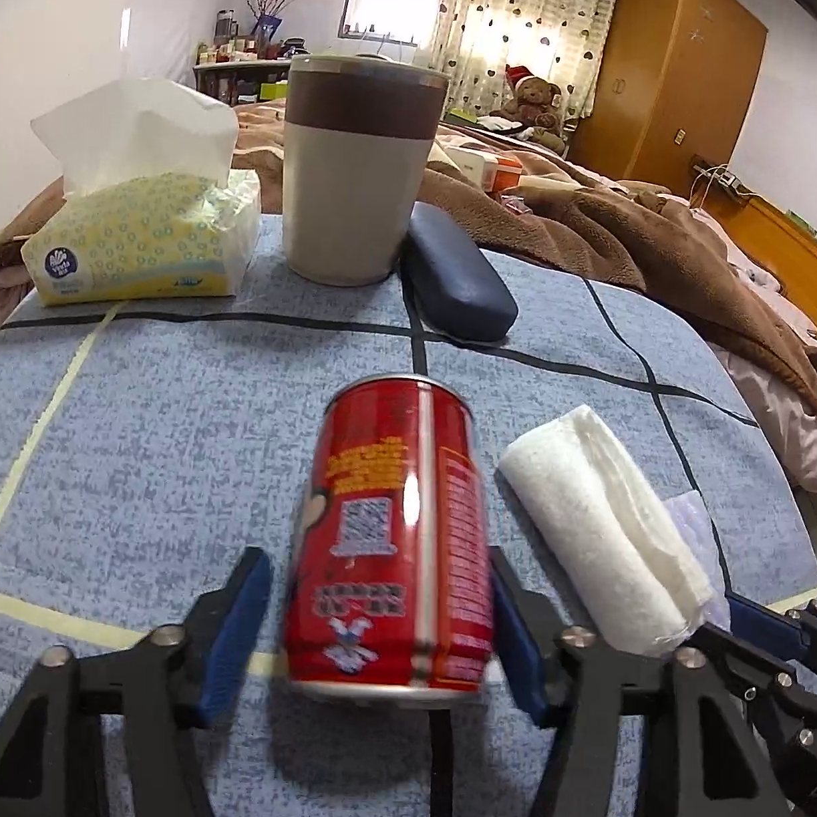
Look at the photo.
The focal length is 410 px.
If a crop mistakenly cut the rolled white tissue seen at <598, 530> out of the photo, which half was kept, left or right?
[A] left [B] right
[A]
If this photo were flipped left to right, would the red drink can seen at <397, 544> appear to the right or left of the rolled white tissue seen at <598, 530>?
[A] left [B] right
[B]
